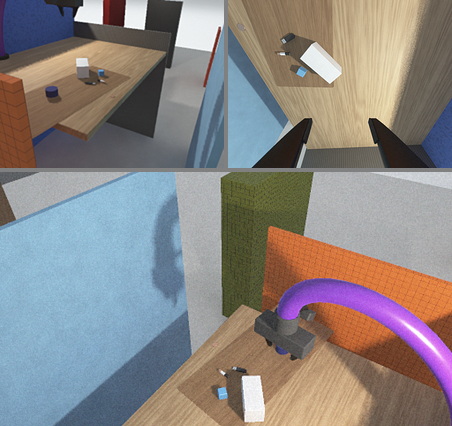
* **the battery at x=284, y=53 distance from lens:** 32.8 cm
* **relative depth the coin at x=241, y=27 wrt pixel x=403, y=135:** -30.4 cm
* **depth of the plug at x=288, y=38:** 30.4 cm
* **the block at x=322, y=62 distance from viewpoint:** 29.0 cm
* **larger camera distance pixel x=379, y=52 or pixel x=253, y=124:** pixel x=253, y=124
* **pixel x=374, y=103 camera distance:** 45.9 cm
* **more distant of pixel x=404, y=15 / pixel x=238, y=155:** pixel x=238, y=155
